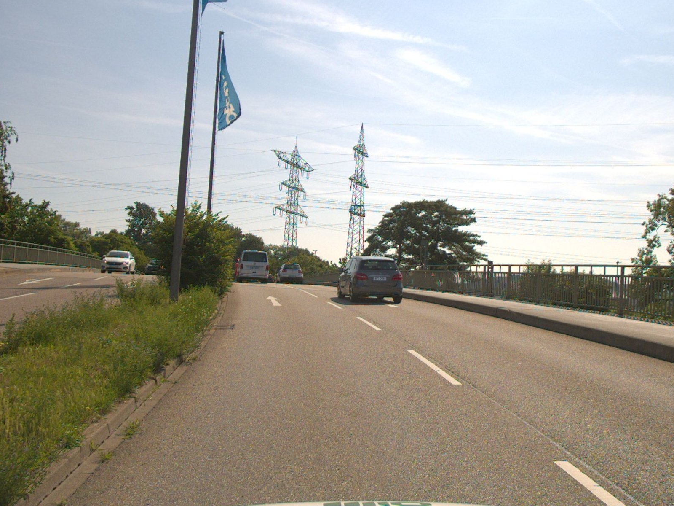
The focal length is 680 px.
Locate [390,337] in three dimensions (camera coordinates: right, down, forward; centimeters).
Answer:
(101, 152, 1288)

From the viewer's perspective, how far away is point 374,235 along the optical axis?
6565 cm

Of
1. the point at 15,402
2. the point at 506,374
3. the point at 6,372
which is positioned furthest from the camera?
the point at 506,374

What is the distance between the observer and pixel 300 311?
18.9m

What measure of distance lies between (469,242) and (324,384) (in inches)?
2340

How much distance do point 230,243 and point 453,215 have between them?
154 feet

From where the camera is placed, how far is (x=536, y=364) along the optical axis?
379 inches

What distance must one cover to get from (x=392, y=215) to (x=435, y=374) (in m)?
56.9

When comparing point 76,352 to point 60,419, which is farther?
point 76,352

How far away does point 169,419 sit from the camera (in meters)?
6.48

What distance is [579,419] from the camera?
21.3 ft

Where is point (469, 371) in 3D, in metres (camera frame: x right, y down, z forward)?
(1.77, 1.52, 9.11)

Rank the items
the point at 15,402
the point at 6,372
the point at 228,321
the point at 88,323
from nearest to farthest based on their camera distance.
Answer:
the point at 15,402 < the point at 6,372 < the point at 88,323 < the point at 228,321

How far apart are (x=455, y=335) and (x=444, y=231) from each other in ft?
173

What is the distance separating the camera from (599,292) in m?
18.3

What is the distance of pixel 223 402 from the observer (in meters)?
7.17

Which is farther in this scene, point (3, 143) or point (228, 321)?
point (3, 143)

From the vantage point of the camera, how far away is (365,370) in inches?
361

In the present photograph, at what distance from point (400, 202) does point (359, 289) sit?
4348 centimetres

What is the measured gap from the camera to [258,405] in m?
7.11

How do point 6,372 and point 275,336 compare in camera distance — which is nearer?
point 6,372

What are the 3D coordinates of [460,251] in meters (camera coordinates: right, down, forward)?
(12.06, -0.11, 66.27)

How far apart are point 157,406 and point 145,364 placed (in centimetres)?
49
